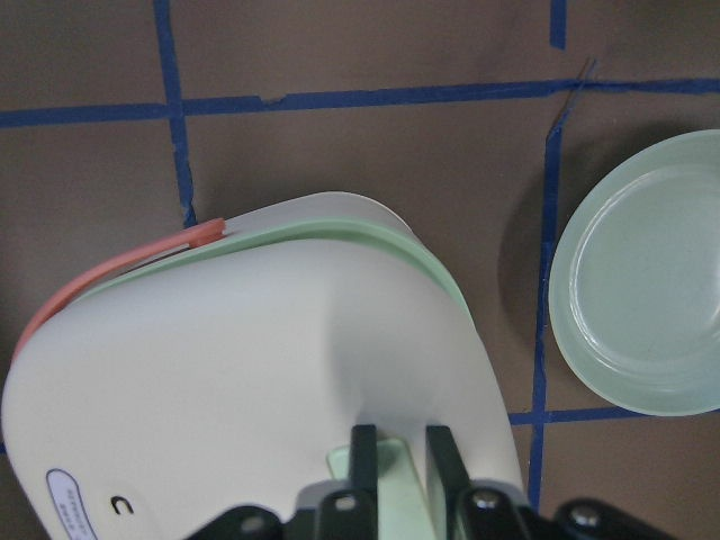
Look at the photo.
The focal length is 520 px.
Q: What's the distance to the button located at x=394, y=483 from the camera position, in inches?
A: 4.9in
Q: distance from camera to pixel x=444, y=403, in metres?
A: 0.182m
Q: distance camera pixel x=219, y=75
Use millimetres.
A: 333mm
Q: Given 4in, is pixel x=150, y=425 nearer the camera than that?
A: No
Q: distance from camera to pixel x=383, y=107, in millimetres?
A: 341mm
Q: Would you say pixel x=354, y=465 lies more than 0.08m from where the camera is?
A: Yes
